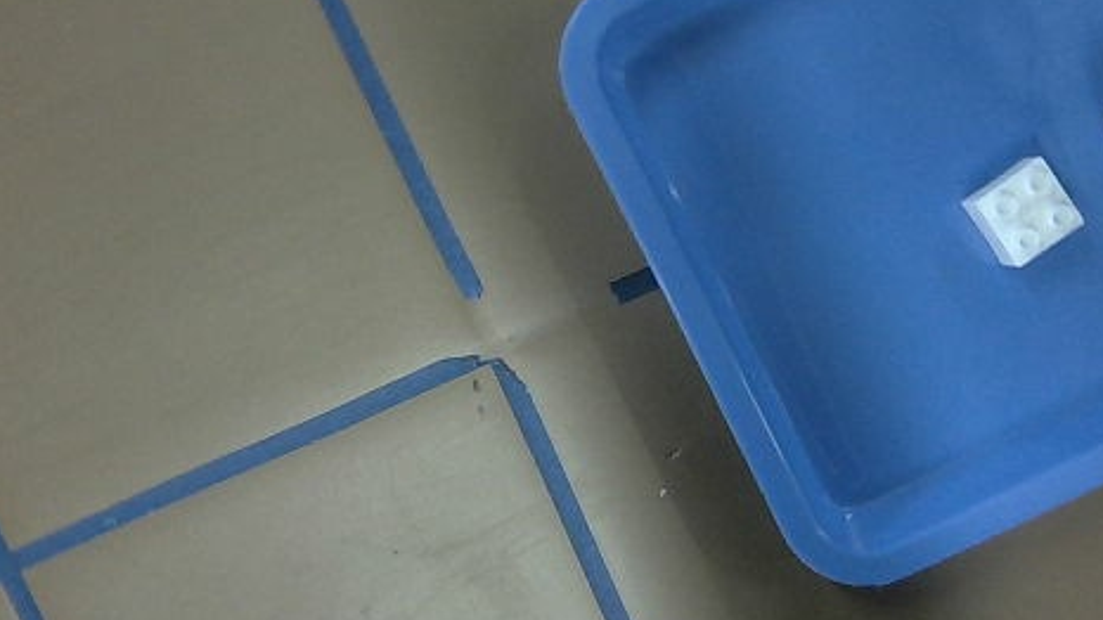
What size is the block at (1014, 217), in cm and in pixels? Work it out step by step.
Actual size ≈ 3.6 cm
Edges: (985, 236), (1061, 187)
Size in the image = √((1061 - 985)² + (236 - 187)²) = 90 px
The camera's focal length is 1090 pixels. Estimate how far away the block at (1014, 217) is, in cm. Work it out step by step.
Depth = focal length · actual size / size in the image = 1090 · 3.6 / 90 = 43.6 cm
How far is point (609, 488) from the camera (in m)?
0.484
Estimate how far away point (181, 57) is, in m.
0.473
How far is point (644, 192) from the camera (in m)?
0.425
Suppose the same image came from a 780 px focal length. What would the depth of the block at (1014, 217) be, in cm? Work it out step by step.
Depth = focal length · actual size / size in the image = 780 · 3.6 / 90 = 31.2 cm
